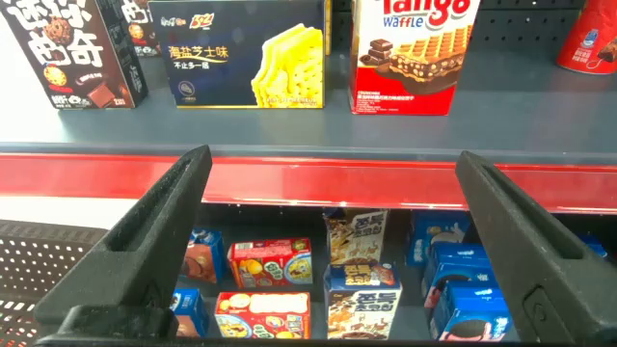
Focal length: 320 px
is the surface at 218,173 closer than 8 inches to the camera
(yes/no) no
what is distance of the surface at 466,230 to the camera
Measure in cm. I'd say 52.7 centimeters.
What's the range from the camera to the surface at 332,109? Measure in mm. It's 314 millimeters away.
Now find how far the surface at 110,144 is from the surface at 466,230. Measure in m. About 0.516 meters, straight-line.
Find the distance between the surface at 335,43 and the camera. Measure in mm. The surface at 335,43 sits about 456 millimeters away.
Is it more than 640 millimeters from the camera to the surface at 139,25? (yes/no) no
